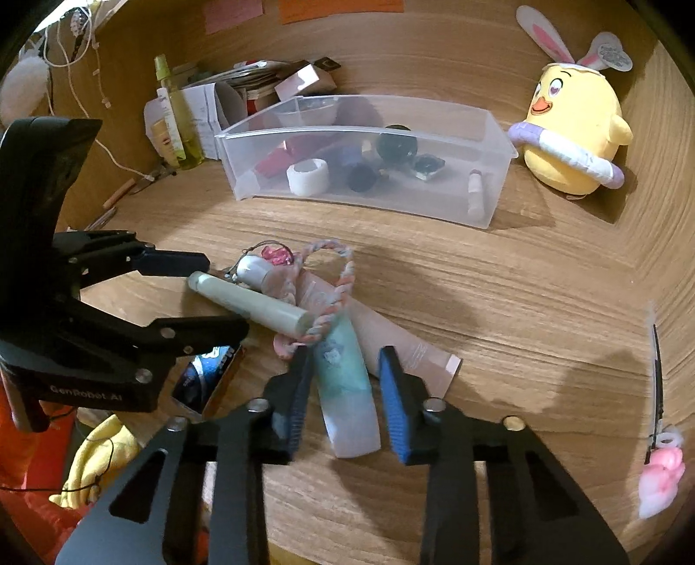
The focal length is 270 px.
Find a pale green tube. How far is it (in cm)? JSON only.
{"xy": [252, 304], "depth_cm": 14.0}
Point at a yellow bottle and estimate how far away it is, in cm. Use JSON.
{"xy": [174, 117], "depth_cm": 29.7}
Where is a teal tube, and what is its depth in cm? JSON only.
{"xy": [345, 387], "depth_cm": 11.3}
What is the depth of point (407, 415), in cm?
7.3
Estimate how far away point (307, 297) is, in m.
0.150
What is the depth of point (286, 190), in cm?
24.5
